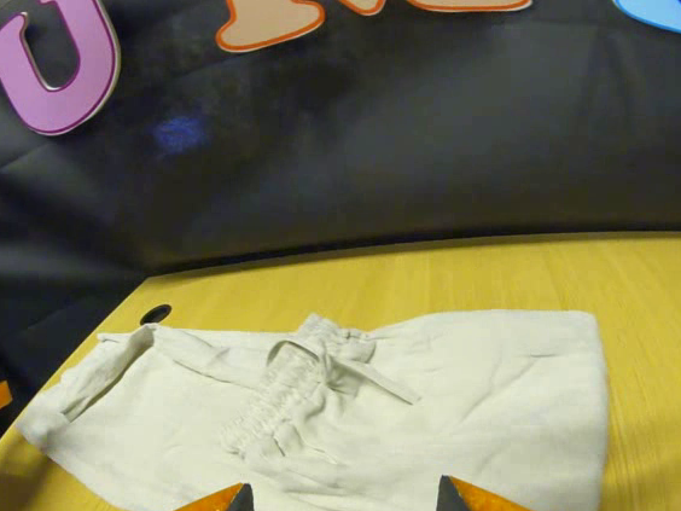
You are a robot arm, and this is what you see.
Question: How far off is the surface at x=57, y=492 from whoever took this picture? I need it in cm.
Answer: 24.2

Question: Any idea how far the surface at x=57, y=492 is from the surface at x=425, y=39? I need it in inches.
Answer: 26.6

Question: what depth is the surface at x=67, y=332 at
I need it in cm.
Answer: 66.8

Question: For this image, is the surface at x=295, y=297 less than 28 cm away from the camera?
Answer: No

